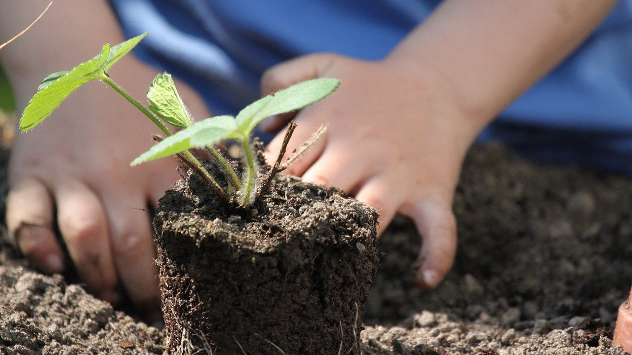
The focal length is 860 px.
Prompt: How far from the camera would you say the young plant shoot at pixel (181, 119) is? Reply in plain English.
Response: From the lens, the young plant shoot at pixel (181, 119) is about 0.230 metres away.

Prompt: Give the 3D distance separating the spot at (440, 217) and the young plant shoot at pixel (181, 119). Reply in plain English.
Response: A string stretched from the spot at (440, 217) to the young plant shoot at pixel (181, 119) would measure 0.130 metres.

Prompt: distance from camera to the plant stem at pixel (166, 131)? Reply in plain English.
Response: The plant stem at pixel (166, 131) sits 0.225 metres from the camera.

